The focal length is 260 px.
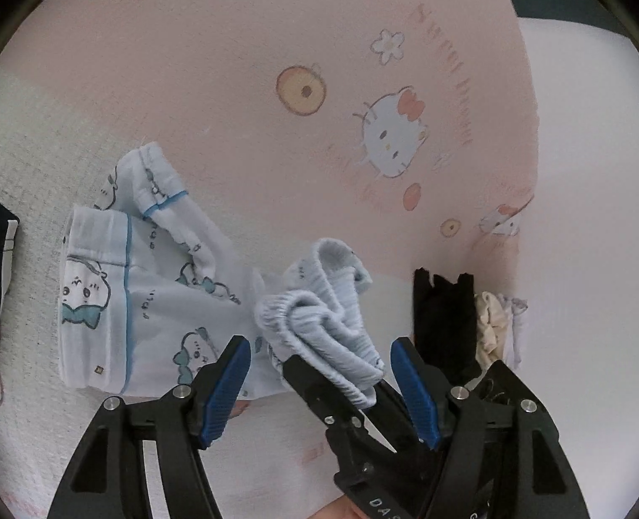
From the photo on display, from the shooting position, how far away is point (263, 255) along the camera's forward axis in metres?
0.247

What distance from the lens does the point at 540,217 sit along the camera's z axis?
651 mm

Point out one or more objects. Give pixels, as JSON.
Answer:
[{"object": "bed", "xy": [260, 48]}]

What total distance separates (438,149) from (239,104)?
0.400 metres

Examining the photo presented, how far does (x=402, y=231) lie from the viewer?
0.530 metres

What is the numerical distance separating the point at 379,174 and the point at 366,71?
19.1 centimetres

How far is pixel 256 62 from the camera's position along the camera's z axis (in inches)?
9.02

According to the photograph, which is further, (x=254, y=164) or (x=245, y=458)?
(x=254, y=164)

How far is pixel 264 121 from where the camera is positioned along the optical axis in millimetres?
260

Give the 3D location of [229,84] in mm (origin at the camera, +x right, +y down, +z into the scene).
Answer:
(-96, -189, 219)

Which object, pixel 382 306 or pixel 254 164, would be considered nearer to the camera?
pixel 254 164

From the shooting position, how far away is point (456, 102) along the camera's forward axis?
1.184 ft

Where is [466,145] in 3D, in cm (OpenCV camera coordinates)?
(31.4, -24.9, 45.2)

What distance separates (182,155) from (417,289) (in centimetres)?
48.5

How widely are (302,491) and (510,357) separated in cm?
50.0

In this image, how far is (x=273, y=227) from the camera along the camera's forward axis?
264mm

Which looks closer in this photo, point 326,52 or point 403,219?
point 326,52

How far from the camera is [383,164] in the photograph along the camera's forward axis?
433 mm
